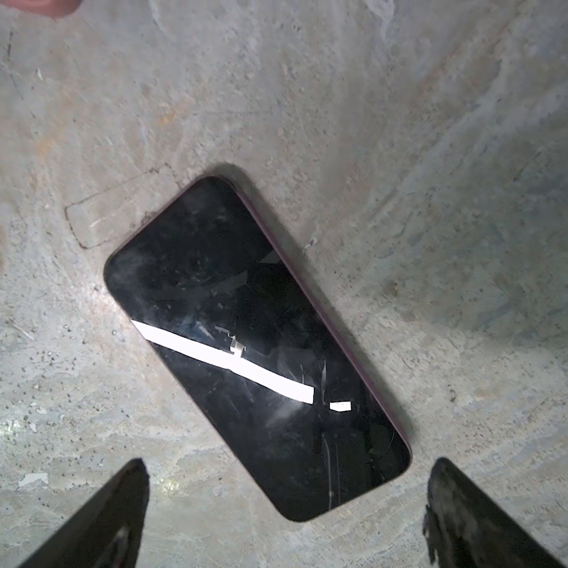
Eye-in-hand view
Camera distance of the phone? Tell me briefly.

Roughly 142 mm.

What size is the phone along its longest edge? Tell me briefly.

close to 146 mm

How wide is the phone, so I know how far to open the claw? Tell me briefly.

About 72 mm, judging by the image.

